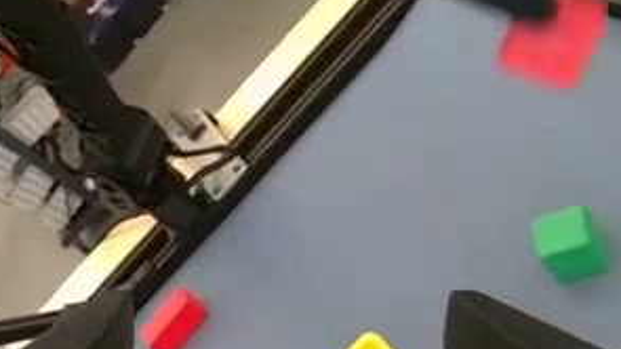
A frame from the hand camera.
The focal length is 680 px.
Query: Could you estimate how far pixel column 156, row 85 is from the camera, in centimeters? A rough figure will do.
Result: 331
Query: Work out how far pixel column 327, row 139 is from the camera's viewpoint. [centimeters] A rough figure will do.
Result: 68
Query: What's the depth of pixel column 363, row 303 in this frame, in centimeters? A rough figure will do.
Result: 53
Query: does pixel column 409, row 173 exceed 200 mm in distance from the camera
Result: yes
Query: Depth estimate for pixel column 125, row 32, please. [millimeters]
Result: 3674
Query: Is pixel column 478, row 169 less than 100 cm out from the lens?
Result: yes
